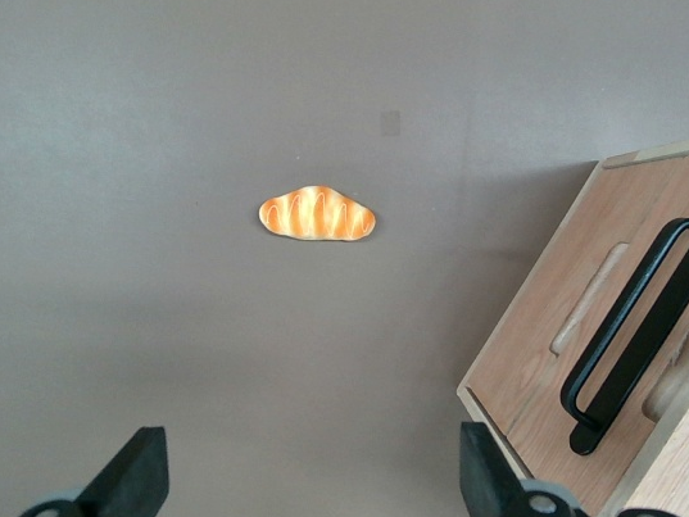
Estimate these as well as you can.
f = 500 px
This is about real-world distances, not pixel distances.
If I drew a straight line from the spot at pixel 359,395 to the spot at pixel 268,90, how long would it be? Around 0.385 metres.
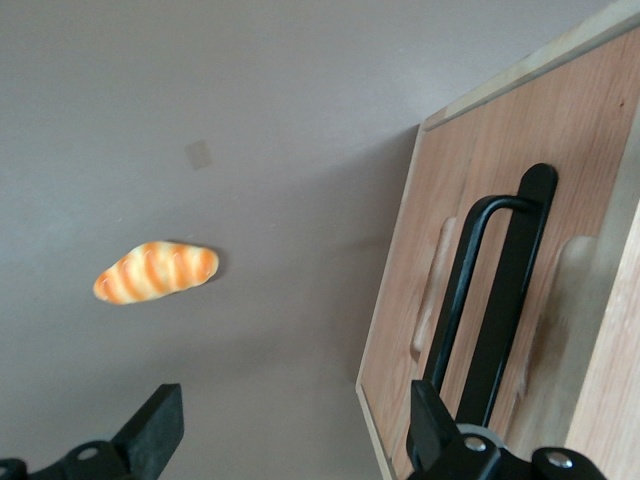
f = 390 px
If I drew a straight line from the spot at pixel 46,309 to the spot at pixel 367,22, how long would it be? Around 0.488 metres.
